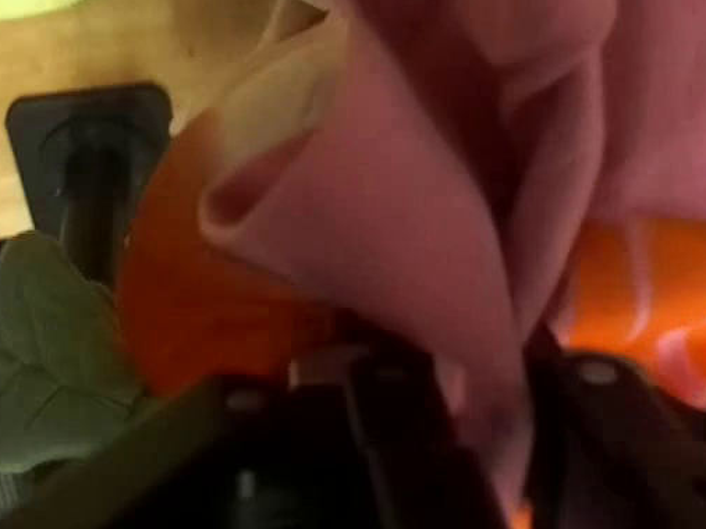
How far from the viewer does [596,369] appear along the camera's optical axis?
0.438 feet

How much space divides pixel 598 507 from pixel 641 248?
0.062m

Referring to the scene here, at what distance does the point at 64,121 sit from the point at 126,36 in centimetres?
5.2

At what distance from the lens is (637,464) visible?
106 millimetres

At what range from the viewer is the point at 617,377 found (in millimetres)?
132

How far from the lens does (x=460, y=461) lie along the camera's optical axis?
0.105 meters

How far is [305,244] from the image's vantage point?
0.464 ft

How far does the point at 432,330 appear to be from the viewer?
0.459 ft

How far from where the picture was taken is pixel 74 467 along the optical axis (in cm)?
10.7

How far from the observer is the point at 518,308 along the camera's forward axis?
15.0cm

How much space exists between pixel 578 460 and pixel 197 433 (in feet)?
0.143

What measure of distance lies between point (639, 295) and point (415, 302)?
4.3 cm

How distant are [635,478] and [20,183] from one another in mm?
425

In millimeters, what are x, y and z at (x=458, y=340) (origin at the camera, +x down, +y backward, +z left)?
(10, -140, -14)

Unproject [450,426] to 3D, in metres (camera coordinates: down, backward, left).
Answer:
(0.018, -0.116, -0.010)

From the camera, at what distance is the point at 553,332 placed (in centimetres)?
14.7

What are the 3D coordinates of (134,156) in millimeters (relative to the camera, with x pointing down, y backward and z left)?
(-51, -474, 104)

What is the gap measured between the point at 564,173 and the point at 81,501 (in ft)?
0.270
